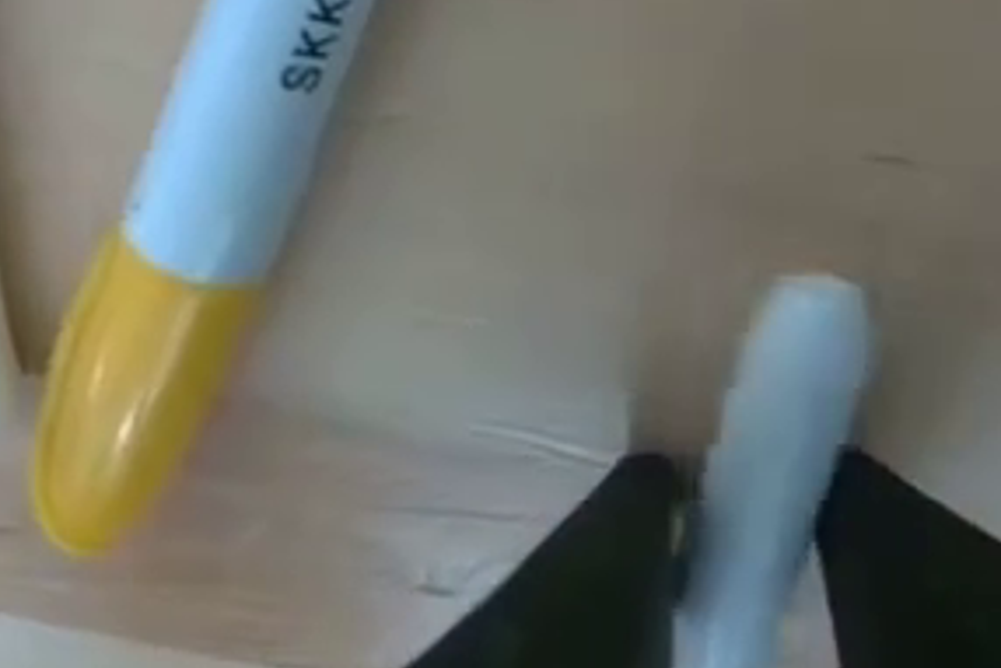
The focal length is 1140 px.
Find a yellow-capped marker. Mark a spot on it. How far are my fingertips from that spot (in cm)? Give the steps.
Where the fingertips would meet: at (750, 489), depth: about 10.9 cm
Yellow-capped marker: at (173, 285), depth: about 8.7 cm
Ahead = object depth - fingertip depth = 8.7 - 10.9 = -2.2 cm
Right of the fingertips: about -4.6 cm
Down from the fingertips: about -1.9 cm
Straight-line distance = sqrt(ahead^2 + right^2 + down^2) = sqrt((-2.2)^2 + (-4.6)^2 + (-1.9)^2) = 5.4 cm
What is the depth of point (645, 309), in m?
0.085
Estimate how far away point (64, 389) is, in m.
0.092
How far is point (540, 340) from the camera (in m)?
0.087
